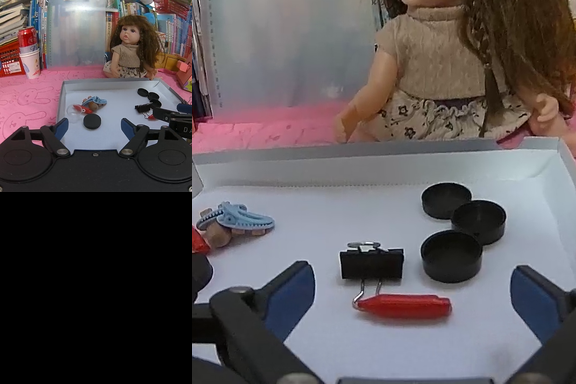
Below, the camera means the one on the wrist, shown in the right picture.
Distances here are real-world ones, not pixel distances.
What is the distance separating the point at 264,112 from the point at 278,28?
0.335 ft

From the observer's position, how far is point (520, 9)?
252 millimetres

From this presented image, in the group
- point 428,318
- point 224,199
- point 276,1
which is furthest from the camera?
point 276,1

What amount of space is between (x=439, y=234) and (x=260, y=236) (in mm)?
122

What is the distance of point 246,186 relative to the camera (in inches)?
12.56

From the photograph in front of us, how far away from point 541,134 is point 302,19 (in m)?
0.29

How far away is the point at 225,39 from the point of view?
444 millimetres

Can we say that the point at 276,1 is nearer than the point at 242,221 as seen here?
No

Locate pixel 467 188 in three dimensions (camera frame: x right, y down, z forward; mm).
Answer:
(59, -2, 278)

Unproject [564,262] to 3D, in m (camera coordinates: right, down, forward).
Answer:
(0.099, 0.040, 0.204)

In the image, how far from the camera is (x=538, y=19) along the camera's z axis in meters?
0.26

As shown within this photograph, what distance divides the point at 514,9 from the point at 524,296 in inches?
8.57

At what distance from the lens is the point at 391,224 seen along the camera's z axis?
10.16 inches

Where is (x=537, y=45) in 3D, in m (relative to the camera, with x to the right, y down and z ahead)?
(0.113, -0.108, 0.268)

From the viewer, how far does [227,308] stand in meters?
0.08

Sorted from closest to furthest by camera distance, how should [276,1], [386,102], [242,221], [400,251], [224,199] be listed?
1. [400,251]
2. [242,221]
3. [224,199]
4. [386,102]
5. [276,1]

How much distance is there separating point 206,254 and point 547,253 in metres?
0.22

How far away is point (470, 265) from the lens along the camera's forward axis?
0.662 feet

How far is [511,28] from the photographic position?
0.856 feet

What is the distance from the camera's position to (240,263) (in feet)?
0.80

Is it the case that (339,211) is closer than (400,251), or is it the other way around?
(400,251)

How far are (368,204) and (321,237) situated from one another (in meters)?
0.04
